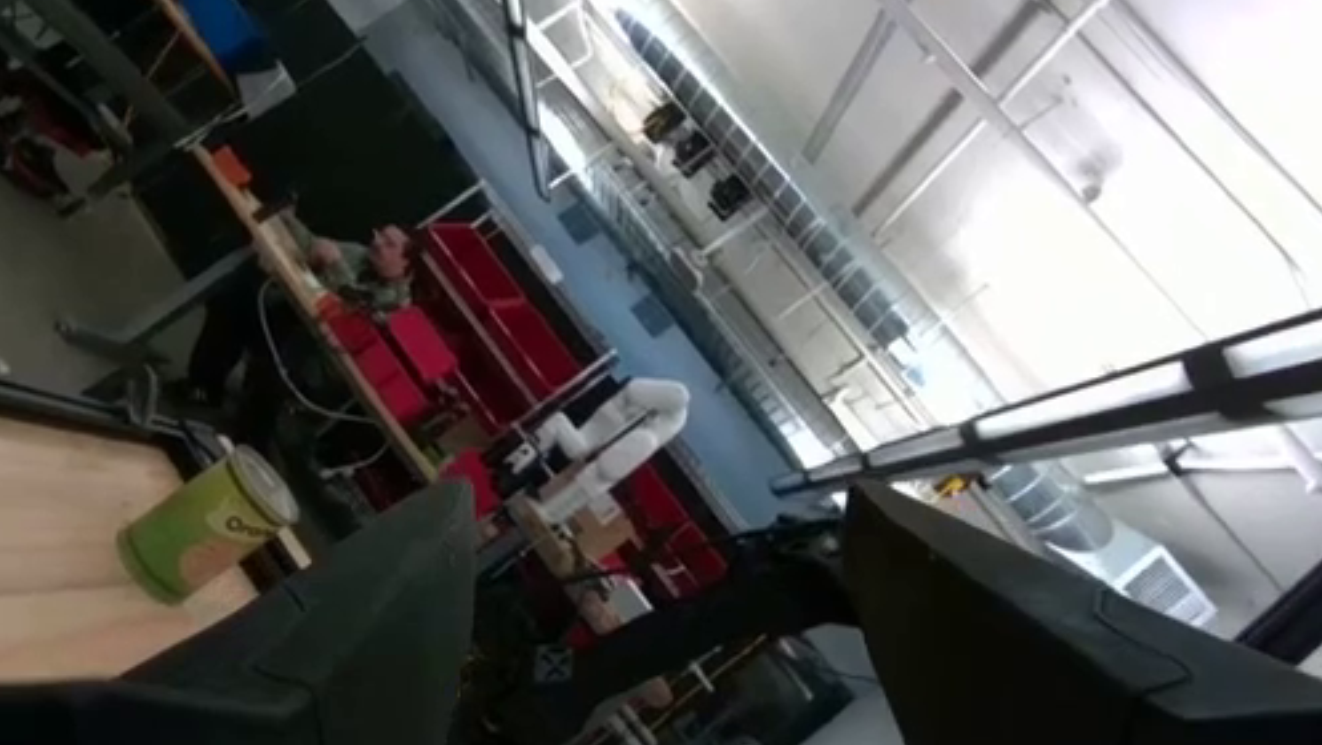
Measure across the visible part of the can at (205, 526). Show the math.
True size ≈ 6.5 cm
Endpoints: (179, 490), (233, 565)
Apparent size = sqrt((233 - 179)^2 + (565 - 490)^2) = 92 px
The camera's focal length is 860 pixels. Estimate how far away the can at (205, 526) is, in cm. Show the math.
Depth = focal length * true size / apparent size = 860 * 6.5 / 92 = 60.8 cm
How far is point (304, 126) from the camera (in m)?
4.446
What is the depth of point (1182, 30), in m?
2.258
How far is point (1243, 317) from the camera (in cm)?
264.1
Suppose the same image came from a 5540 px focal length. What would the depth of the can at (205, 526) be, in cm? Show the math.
Depth = focal length * true size / apparent size = 5540 * 6.5 / 92 = 391.4 cm
